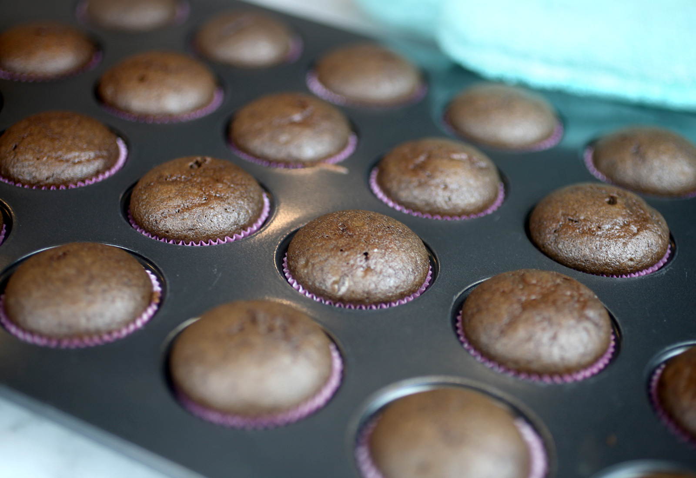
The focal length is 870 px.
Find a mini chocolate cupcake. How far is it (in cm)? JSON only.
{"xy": [254, 365], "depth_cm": 25.0}
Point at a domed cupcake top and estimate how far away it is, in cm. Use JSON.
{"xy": [358, 258], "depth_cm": 28.8}
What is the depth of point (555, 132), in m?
0.376
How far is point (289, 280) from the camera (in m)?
0.292
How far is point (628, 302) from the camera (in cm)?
29.1
